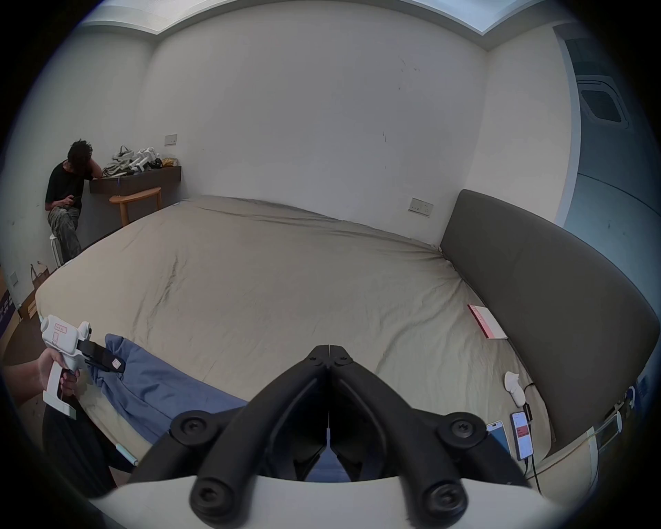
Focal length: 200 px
Query: Between pixel 287,225 and pixel 263,291, what's the distance in inches?
Result: Roughly 23.2 in.
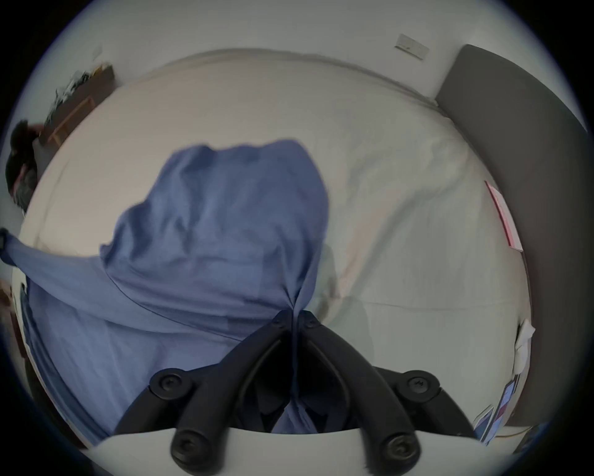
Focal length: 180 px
Query: Between pixel 290,304 and pixel 158,135, what's the distance in inches?
Result: Roughly 11.3 in.
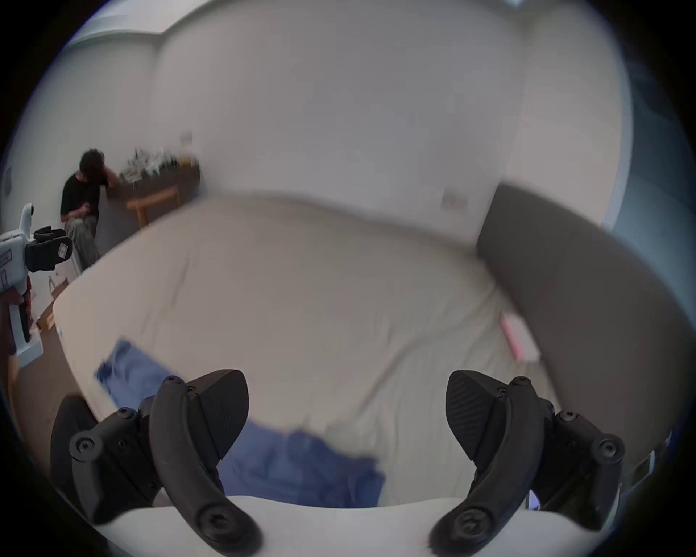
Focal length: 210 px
Query: Between pixel 362,247 and pixel 261,164, what's the distance in inches?
Result: Roughly 39.0 in.
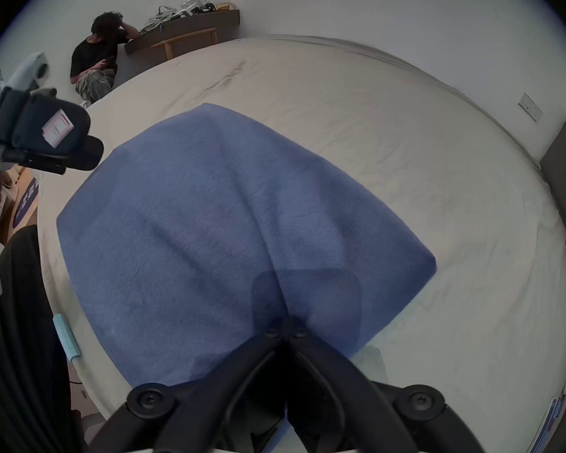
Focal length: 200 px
Query: Between pixel 394,132 and pixel 337,102, what's the distance in inches?
Result: Roughly 4.0 in.
